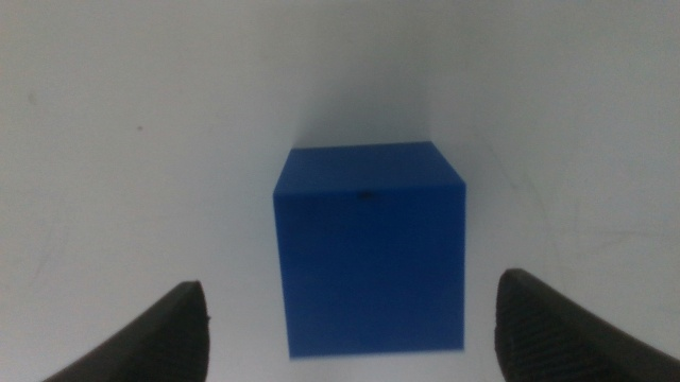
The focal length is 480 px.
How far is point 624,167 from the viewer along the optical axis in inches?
6.77

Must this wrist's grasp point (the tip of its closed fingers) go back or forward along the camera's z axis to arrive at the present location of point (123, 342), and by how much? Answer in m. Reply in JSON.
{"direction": "back", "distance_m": 0.031}

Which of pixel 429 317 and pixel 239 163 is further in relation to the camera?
pixel 239 163

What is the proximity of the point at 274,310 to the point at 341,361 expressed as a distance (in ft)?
0.117

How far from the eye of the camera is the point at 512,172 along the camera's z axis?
0.171 m

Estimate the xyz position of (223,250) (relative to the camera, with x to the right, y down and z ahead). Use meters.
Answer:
(-0.043, 0.022, 0.178)

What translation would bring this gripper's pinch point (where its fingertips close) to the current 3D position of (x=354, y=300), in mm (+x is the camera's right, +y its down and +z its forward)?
(0, -1, 10)

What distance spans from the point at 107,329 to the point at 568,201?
18.0 cm

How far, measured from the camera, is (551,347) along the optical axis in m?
0.092

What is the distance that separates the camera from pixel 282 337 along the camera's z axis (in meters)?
0.190

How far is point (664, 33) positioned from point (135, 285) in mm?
204

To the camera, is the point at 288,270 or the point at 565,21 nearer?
the point at 288,270

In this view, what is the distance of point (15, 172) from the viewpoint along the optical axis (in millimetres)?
168

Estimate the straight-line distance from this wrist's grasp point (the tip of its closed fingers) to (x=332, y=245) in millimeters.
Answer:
19

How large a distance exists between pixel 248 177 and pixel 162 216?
0.035 metres

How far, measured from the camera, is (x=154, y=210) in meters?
0.173

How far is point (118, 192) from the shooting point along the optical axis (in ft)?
0.560

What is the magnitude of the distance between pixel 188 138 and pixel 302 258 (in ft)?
0.221

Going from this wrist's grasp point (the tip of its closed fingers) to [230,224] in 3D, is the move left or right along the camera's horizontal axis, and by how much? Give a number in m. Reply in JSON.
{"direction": "left", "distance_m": 0.044}

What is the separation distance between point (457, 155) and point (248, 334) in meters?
0.105

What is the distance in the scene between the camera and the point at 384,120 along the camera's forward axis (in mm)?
165

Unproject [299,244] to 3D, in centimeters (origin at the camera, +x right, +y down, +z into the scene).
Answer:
(-1.1, 1.4, 12.6)

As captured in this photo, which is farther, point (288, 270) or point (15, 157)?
point (15, 157)

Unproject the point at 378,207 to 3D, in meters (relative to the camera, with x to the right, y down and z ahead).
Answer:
(0.010, 0.004, 0.123)

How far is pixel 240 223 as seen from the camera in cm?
17.5
